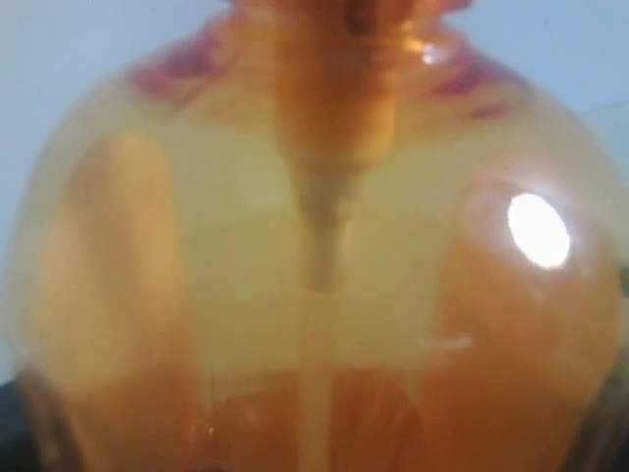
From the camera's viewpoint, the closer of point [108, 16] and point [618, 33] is point [108, 16].
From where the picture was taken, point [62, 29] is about three hundred sixty-three millimetres away.
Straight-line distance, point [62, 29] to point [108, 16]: thirty-six millimetres.
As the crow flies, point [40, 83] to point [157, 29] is one hundred two millimetres.
